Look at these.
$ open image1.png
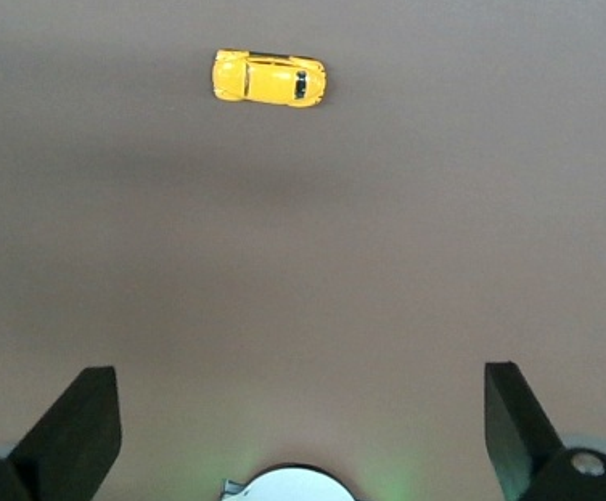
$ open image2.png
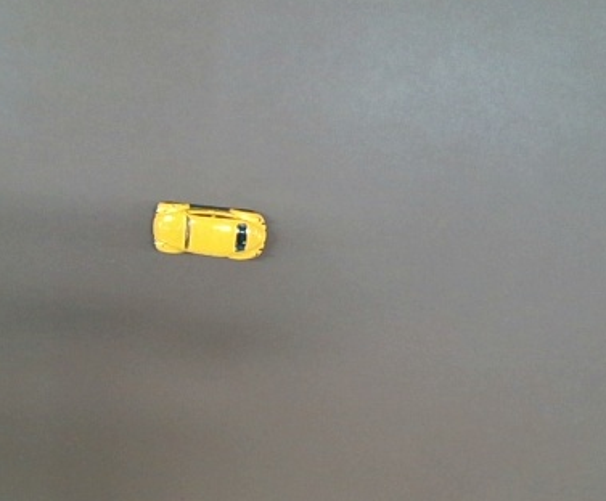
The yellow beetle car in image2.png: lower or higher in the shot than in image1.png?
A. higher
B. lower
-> B
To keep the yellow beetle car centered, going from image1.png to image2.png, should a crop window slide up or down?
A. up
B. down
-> B
